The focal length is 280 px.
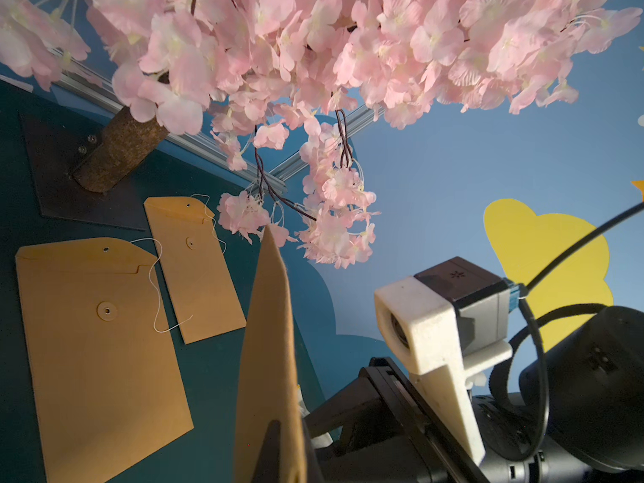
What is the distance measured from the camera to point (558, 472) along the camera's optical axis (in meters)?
0.169

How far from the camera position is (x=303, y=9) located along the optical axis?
21.4cm

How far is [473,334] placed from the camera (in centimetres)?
13.6

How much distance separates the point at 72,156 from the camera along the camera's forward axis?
1.169ft

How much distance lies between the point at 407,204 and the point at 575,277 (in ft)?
1.163

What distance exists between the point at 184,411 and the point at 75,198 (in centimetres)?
30.3

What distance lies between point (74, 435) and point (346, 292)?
2.090ft

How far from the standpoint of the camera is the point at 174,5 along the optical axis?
131 mm

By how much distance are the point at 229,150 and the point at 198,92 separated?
209 mm

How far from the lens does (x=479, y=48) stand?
0.236 metres

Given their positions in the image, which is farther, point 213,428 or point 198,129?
point 213,428

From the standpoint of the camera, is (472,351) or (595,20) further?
(595,20)

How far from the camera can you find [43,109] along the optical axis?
34.7cm

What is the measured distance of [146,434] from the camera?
0.297 m

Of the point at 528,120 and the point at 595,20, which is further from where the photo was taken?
the point at 528,120

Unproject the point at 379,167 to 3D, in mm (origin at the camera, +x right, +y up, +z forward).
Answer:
(143, 177, 783)

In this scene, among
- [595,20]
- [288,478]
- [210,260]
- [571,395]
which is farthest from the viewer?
[210,260]

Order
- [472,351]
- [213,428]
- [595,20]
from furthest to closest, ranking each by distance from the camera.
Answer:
[213,428] → [595,20] → [472,351]

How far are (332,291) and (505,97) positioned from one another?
0.586 meters

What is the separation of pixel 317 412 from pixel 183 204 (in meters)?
0.456

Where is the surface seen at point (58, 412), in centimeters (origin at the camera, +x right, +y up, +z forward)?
(-25.5, -15.4, 23.3)

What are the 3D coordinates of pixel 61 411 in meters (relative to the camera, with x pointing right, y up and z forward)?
(-0.253, -0.154, 0.235)

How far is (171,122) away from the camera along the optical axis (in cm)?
14.7
